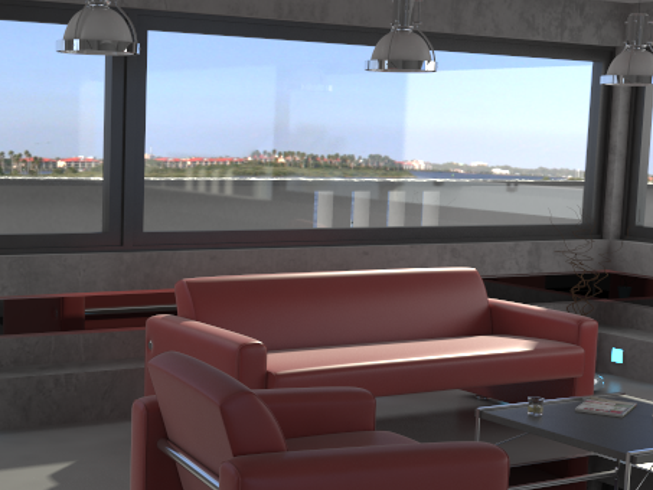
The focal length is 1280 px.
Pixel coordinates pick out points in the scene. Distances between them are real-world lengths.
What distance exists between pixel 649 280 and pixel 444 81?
2252mm

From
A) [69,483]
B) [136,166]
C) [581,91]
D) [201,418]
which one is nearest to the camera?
[201,418]

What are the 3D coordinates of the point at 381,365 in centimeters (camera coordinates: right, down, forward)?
(29, 65, 695)

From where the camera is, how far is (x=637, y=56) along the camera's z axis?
7916mm

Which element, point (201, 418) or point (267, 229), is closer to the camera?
point (201, 418)

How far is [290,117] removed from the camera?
341 inches

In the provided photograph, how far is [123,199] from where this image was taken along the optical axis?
311 inches

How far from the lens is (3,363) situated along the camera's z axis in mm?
7440

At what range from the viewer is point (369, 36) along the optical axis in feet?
29.2

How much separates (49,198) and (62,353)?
0.95m

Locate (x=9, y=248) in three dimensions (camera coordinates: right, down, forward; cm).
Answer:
(-189, 2, 749)

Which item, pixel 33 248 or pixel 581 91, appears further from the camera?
pixel 581 91

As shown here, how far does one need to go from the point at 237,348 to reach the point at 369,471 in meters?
2.33

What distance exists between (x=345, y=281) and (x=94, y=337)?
158 cm

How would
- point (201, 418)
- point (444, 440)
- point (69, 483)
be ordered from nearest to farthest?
point (201, 418) → point (69, 483) → point (444, 440)

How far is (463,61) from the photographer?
9.50 meters

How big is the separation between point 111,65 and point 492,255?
3.35 m

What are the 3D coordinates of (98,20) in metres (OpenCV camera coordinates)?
(-1.04, -1.02, 5.79)

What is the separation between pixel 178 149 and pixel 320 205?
120cm

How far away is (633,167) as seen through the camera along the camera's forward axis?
1033cm

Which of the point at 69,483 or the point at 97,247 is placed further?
the point at 97,247

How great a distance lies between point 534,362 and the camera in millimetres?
7594

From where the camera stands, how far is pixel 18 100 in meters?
7.50
